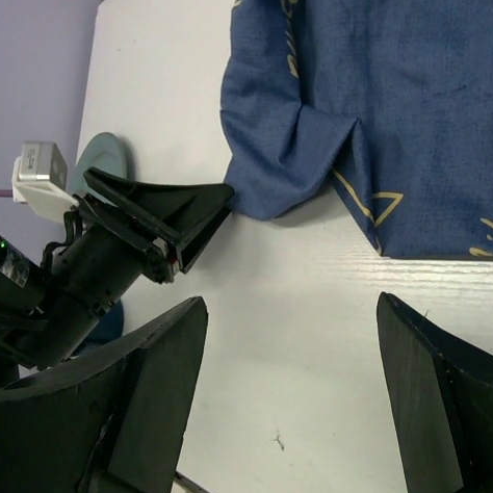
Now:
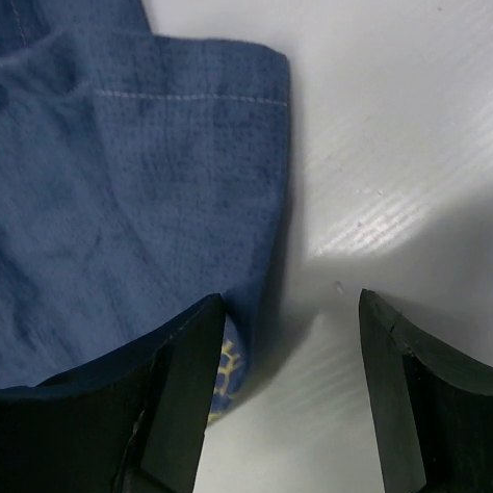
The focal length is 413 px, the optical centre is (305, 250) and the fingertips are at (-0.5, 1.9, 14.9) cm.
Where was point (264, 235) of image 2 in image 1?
out of view
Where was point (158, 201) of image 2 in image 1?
out of view
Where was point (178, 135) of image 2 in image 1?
out of view
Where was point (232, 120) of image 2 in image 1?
out of view
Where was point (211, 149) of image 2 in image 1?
out of view
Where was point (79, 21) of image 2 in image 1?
out of view
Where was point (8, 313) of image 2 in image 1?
[344, 93]
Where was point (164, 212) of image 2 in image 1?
out of view
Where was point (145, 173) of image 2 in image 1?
out of view
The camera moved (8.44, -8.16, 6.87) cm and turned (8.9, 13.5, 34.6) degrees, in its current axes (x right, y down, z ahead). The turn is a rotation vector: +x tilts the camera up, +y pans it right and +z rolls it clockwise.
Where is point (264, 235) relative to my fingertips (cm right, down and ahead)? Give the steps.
In image 1: out of view, so can't triangulate
Depth by eye ≈ 16.2 cm
Right of the camera = (x − centre x) × depth ÷ focal length = (264 − 305) × 16.2 ÷ 413 = -1.6 cm
Down from the camera = (y − centre y) × depth ÷ focal length = (235 − 250) × 16.2 ÷ 413 = -0.6 cm
From the fingertips = (right, down, depth) − fingertips = (-1.6, -0.6, 16.2) − (-0.5, 1.9, 14.9) = (-1.1, -2.5, 1.3) cm
Between the fingers? no
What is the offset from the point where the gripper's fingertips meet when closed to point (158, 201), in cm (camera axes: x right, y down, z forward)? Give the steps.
In image 1: out of view, so can't triangulate
Depth by eye ≈ 16.8 cm
Right of the camera = (x − centre x) × depth ÷ focal length = (158 − 305) × 16.8 ÷ 413 = -6.0 cm
Down from the camera = (y − centre y) × depth ÷ focal length = (201 − 250) × 16.8 ÷ 413 = -2.0 cm
From the fingertips = (right, down, depth) − fingertips = (-6.0, -2.0, 16.8) − (-0.5, 1.9, 14.9) = (-5.5, -3.9, 1.9) cm
Between the fingers? no
